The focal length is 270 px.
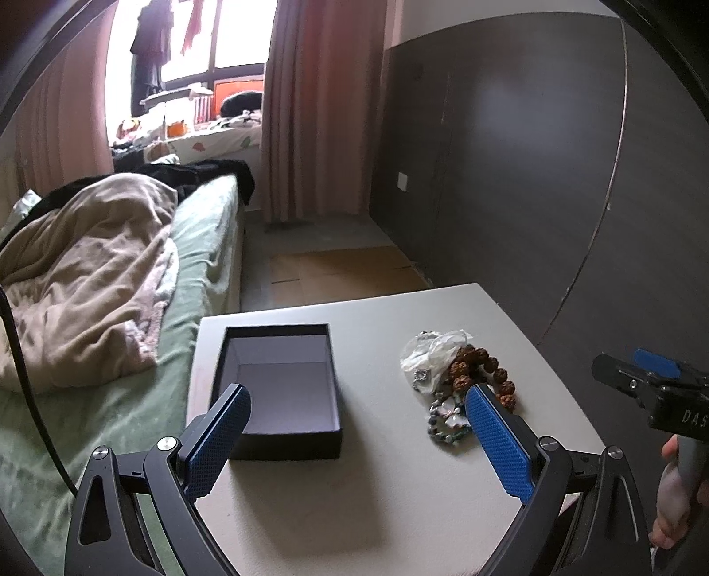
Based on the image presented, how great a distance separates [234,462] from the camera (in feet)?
0.640

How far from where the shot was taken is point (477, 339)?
33.9cm

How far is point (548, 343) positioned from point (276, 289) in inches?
40.35

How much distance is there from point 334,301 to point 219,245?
0.562m

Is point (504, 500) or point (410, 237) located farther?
point (410, 237)

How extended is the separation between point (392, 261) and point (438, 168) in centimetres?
52.5

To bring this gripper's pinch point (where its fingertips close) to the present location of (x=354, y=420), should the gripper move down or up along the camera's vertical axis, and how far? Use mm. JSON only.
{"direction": "down", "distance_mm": 73}

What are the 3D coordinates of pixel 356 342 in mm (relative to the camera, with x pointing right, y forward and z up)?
(1, 326, -41)

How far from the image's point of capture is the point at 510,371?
0.295 meters

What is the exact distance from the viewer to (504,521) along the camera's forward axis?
0.160 m

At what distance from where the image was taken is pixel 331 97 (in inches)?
45.78

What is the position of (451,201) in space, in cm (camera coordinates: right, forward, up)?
(36.8, 95.9, 41.3)

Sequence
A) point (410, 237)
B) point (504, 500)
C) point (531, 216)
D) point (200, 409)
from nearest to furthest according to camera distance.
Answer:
1. point (504, 500)
2. point (200, 409)
3. point (531, 216)
4. point (410, 237)

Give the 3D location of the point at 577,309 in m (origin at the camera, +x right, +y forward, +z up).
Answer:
(0.555, 0.521, -0.004)

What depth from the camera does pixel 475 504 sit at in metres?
0.177

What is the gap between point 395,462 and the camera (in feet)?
0.700

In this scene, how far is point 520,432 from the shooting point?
0.071 metres

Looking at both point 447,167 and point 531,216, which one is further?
point 447,167

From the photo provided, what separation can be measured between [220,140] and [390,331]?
1.562 meters

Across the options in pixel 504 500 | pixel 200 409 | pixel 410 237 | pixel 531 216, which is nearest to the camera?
pixel 504 500

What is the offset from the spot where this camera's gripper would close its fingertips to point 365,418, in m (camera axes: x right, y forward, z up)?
(0.009, 0.118, -0.071)

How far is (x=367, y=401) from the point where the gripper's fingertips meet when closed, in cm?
14.6

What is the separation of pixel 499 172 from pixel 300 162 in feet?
3.542

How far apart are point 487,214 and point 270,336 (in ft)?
2.683

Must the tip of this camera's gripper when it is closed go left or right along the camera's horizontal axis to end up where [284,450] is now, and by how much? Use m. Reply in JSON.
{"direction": "left", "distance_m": 0.056}

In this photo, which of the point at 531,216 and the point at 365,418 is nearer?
the point at 365,418

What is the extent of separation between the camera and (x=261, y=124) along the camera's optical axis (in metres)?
1.127
